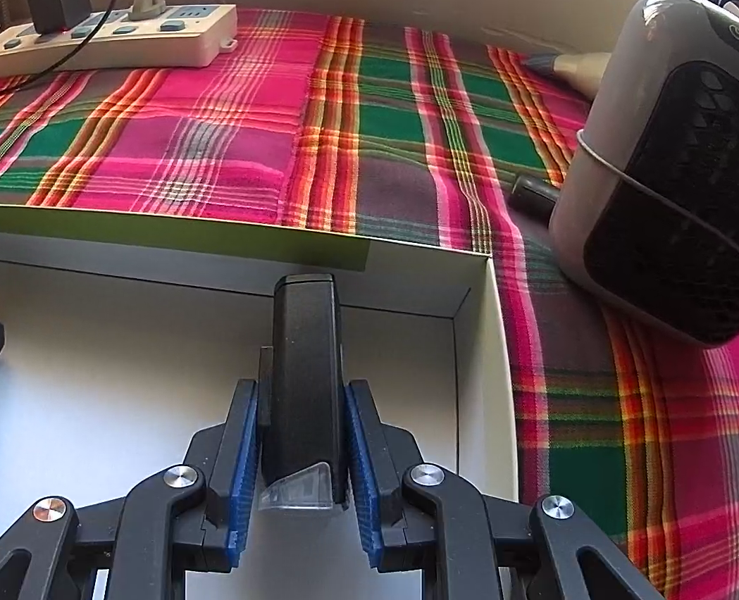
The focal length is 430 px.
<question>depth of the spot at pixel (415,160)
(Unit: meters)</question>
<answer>0.212 meters.</answer>
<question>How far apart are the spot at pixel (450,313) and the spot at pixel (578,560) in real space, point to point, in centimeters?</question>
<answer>9.9 centimeters.</answer>
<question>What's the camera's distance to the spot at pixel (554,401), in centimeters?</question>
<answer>14.6 centimeters.</answer>
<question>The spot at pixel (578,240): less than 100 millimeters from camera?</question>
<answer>No.</answer>
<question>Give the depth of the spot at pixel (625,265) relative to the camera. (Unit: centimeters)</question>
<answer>14.7 centimeters.</answer>
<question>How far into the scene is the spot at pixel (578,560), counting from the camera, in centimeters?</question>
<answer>6.0 centimeters.</answer>
